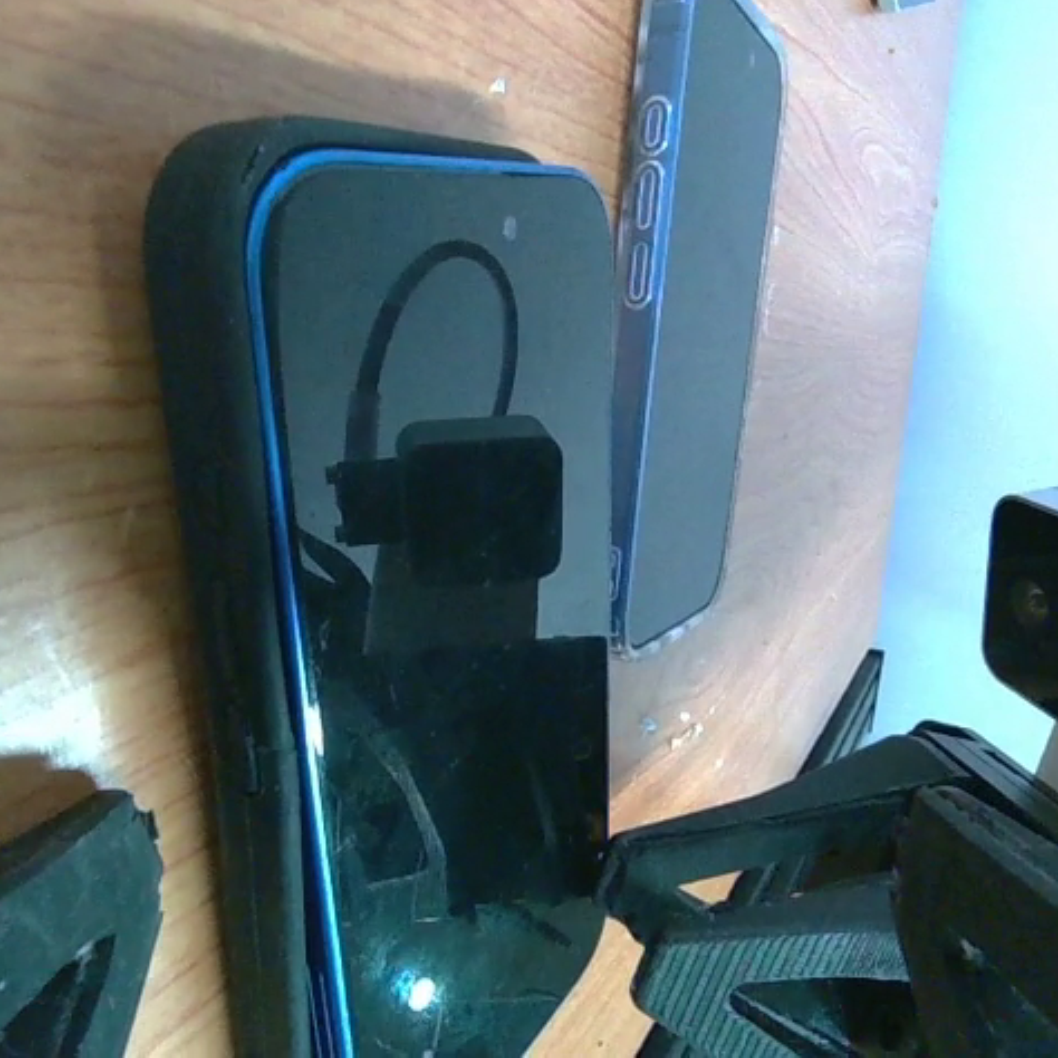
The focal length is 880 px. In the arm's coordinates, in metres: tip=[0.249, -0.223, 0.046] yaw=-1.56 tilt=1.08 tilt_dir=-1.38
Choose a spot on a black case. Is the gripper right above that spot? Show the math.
Black case: at (208, 547)
Going straight down, the gripper lands at: (353, 786)
Offset right in the picture ≈ -0.011 m
Offset up in the picture ≈ 0.033 m
Picture right, in the arm's axes = (cos(yaw), sin(yaw)) = (cos(-1.56), sin(-1.56)) = (0.011, -1.000)
Picture up, in the arm's axes = (-sin(yaw), cos(yaw)) = (1.000, 0.011)
Move = offset right × picture right + offset up × picture up = -0.011 × (0.011, -1.000) + 0.033 × (1.000, 0.011) = (0.033, 0.011) m
New position = tip + move = (0.249, -0.223) + (0.033, 0.011) = (0.282, -0.212) m
Length of the move = √(0.033² + 0.011²) = 0.035 m
Lined up (within 0.02 m)? 0.035 ≥ 0.02, so no
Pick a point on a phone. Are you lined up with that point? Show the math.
Phone: at (440, 590)
Going straight down, the gripper lands at: (353, 786)
Offset right in the picture ≈ 0.018 m
Offset up in the picture ≈ 0.021 m
Picture right, in the arm's axes = (cos(yaw), sin(yaw)) = (cos(-1.56), sin(-1.56)) = (0.011, -1.000)
Picture up, in the arm's axes = (-sin(yaw), cos(yaw)) = (1.000, 0.011)
Move = offset right × picture right + offset up × picture up = 0.018 × (0.011, -1.000) + 0.021 × (1.000, 0.011) = (0.021, -0.018) m
New position = tip + move = (0.249, -0.223) + (0.021, -0.018) = (0.270, -0.241) m
Length of the move = √(0.021² + (-0.018)²) = 0.028 m
Lined up (within 0.02 m)? 0.028 ≥ 0.02, so no
